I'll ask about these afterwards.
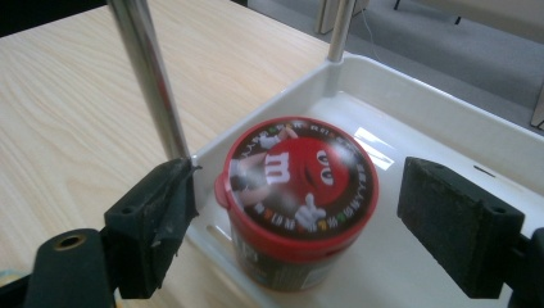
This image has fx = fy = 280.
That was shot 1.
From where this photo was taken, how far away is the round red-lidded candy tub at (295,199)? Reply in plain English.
From the lens, the round red-lidded candy tub at (295,199) is about 107 mm away.
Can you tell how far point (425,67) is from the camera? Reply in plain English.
Looking through the camera, point (425,67) is about 1381 mm away.
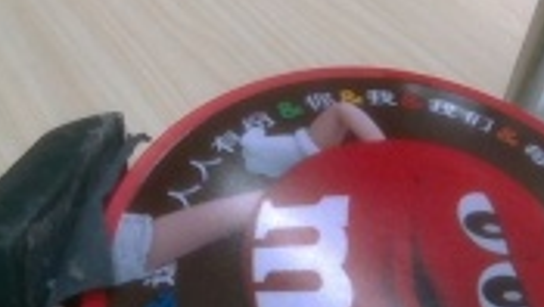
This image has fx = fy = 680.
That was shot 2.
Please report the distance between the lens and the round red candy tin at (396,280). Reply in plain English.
The round red candy tin at (396,280) sits 76 mm from the camera.
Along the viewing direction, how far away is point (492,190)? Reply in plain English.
The camera is separated from point (492,190) by 84 mm.
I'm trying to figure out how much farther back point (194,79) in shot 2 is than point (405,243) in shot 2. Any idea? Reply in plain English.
Subtracting the depth of point (405,243) in shot 2 from that of point (194,79) in shot 2 gives 281 mm.
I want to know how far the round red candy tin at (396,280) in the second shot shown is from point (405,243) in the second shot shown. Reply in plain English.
The straight-line distance between the round red candy tin at (396,280) in the second shot shown and point (405,243) in the second shot shown is 5 mm.
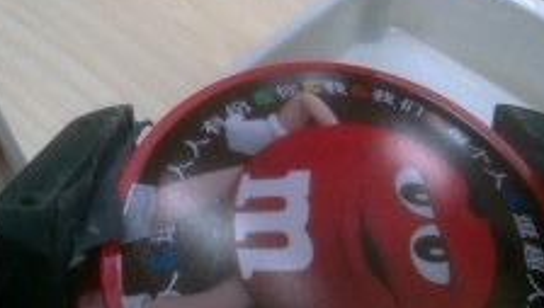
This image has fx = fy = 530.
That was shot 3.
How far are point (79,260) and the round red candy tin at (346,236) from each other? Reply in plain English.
A straight line from point (79,260) to the round red candy tin at (346,236) would be 36 mm long.
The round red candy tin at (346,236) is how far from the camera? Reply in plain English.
From where the picture was taken, the round red candy tin at (346,236) is about 75 mm away.
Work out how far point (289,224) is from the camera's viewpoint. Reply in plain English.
Point (289,224) lies at roughly 75 mm from the camera.
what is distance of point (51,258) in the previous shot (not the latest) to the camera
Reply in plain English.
The distance from the camera to point (51,258) in the previous shot (not the latest) comes out to 73 mm.
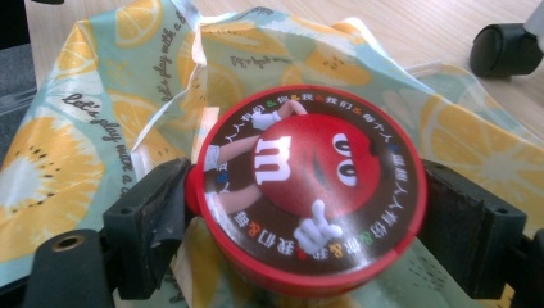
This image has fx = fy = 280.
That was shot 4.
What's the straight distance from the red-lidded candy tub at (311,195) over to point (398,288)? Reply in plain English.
The distance from the red-lidded candy tub at (311,195) to point (398,288) is 95 mm.
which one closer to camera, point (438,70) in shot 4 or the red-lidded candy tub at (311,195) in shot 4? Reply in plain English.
Of point (438,70) in shot 4 and the red-lidded candy tub at (311,195) in shot 4, the shallower in depth is the red-lidded candy tub at (311,195) in shot 4.
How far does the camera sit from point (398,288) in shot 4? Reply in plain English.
The depth of point (398,288) in shot 4 is 125 mm.
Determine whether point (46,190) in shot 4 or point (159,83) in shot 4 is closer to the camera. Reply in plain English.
Of the two, point (46,190) in shot 4 and point (159,83) in shot 4, the one nearest the camera is point (46,190) in shot 4.
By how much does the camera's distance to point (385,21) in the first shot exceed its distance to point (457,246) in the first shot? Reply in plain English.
Taking point (457,246) in the first shot as the reference, point (385,21) in the first shot is farther away by 1587 mm.
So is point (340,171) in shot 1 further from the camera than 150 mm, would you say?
No.
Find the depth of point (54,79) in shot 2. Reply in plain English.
The z-distance from the camera to point (54,79) in shot 2 is 356 mm.
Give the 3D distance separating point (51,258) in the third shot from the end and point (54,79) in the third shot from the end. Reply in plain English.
Measured in 3D, the distance from point (51,258) in the third shot from the end to point (54,79) in the third shot from the end is 301 mm.
